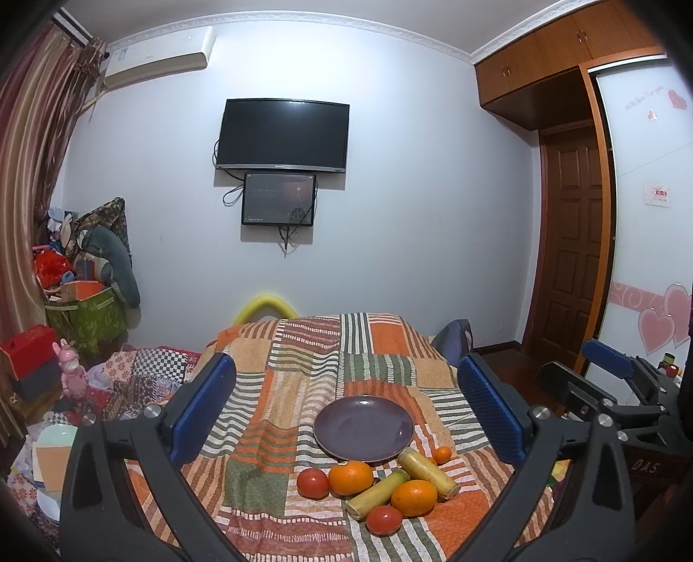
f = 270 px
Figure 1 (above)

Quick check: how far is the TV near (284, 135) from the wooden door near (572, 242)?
Best guess: 2.15 m.
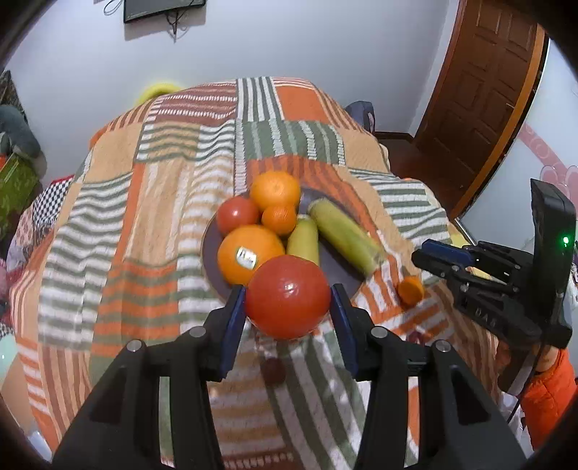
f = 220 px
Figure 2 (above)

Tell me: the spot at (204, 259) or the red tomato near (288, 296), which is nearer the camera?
That's the red tomato near (288, 296).
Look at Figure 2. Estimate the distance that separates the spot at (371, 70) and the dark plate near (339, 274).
approx 1.62 m
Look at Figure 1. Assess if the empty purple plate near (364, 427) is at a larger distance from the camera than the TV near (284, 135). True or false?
False.
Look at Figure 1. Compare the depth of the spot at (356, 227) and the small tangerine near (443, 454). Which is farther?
the spot at (356, 227)
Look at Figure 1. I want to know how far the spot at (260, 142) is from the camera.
The camera is 1.25 m from the spot at (260, 142).
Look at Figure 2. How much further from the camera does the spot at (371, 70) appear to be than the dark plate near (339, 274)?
About 0.95 m.
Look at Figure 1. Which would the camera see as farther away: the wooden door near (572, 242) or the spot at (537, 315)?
The spot at (537, 315) lies farther out.
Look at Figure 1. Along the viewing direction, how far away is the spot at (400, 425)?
The camera is 0.46 m from the spot at (400, 425).
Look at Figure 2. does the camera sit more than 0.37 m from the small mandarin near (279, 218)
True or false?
False.
